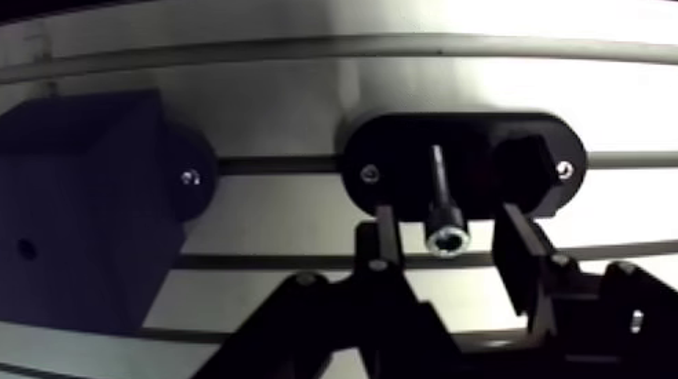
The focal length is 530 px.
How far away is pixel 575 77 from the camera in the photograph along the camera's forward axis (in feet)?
0.657

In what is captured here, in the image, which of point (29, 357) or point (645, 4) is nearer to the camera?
point (645, 4)

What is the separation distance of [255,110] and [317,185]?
42 millimetres

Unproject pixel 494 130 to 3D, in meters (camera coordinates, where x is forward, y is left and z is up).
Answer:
(0.205, -0.062, 0.024)

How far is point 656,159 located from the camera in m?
0.220

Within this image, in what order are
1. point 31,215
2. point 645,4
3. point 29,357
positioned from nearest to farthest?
point 31,215, point 645,4, point 29,357

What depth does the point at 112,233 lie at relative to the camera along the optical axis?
169mm

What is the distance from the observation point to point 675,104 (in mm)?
201

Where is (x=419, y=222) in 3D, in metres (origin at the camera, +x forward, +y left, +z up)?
(0.218, -0.033, -0.014)

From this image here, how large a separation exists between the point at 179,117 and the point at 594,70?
0.176 meters

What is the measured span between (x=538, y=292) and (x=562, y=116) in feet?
0.353

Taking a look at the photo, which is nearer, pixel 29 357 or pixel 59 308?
pixel 59 308

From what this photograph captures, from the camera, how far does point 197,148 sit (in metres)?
0.216

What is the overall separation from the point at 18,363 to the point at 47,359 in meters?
0.031

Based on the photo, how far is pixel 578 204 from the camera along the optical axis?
0.226m

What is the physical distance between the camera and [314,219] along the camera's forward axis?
23.6cm

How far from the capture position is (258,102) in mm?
213
